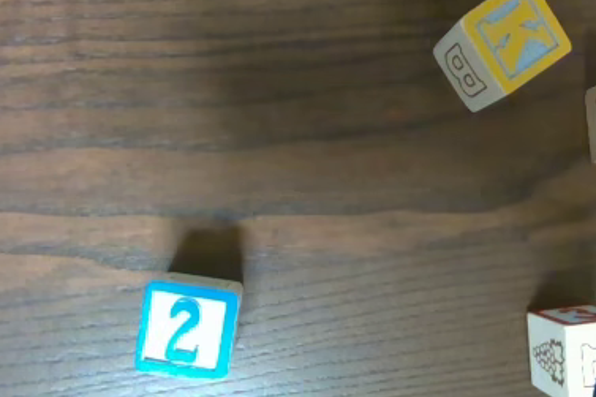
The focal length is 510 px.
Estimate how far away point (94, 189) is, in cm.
18.7
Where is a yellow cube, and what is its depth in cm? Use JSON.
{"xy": [506, 43], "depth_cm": 17.1}
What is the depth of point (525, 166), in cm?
20.6
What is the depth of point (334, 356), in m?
0.200
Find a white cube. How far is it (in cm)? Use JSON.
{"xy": [190, 301], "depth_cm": 16.3}
